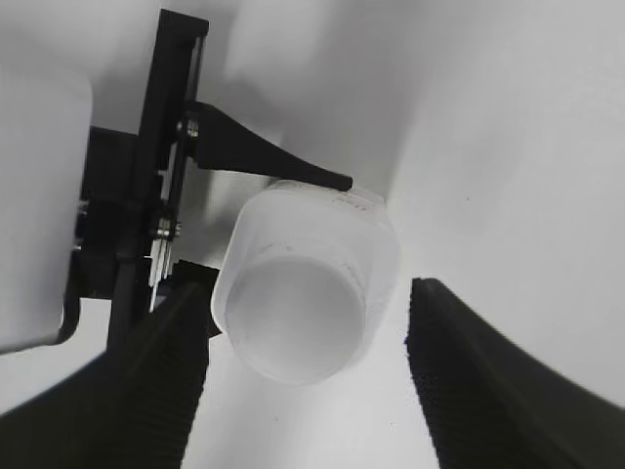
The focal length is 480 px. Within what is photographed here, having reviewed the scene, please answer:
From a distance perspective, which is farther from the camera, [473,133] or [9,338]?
[473,133]

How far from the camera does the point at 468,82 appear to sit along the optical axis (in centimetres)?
22.9

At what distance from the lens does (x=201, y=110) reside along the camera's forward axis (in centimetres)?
17.4

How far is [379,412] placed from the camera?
0.908 ft

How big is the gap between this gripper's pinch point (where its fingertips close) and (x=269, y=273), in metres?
0.016

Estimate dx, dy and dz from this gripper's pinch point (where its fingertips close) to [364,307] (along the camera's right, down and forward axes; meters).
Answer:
(0.015, -0.001, 0.008)

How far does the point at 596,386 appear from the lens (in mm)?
264

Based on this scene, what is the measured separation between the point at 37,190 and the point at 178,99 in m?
0.089

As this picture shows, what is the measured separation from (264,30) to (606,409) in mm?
209

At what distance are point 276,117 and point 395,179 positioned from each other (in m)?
0.067

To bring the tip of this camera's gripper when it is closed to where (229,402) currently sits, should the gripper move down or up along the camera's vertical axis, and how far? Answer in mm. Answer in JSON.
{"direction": "down", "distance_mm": 82}

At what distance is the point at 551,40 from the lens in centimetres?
22.2

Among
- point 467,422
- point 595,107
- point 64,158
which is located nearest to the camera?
point 467,422

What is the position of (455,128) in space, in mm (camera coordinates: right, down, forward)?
(69, -43, 234)

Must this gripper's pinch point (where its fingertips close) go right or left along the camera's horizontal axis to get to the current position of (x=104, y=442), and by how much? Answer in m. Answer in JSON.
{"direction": "left", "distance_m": 0.027}

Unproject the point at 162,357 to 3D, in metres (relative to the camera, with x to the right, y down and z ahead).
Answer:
(-0.028, 0.026, 0.088)

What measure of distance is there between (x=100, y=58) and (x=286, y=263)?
6.86 inches

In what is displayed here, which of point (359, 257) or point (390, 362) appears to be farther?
point (390, 362)

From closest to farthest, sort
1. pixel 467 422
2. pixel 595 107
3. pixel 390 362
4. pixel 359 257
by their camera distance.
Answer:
pixel 467 422 → pixel 359 257 → pixel 595 107 → pixel 390 362

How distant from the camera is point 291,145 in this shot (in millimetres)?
242

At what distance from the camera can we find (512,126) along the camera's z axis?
0.763ft

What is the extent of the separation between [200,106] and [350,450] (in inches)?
8.55

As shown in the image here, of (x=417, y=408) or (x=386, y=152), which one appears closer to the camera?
(x=386, y=152)

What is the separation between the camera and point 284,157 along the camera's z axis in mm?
188

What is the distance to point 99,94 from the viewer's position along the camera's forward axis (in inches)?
9.55

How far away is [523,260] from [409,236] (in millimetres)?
60

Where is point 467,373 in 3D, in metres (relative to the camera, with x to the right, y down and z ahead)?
(0.026, 0.027, 0.083)
